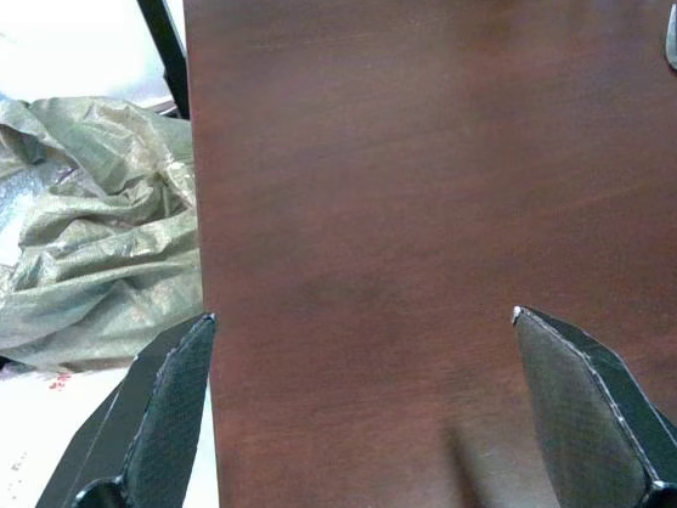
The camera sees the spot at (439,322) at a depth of 18 centimetres.
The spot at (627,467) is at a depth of 7 centimetres.
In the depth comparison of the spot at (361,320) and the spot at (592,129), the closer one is the spot at (361,320).
